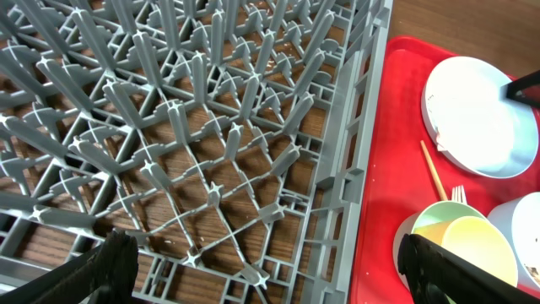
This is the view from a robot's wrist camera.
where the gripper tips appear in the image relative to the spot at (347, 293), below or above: Above.
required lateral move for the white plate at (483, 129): Right.
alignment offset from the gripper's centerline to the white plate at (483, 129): 310mm to the right, 71mm down.
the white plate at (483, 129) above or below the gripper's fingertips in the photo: Above.
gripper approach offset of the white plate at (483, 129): 300mm.
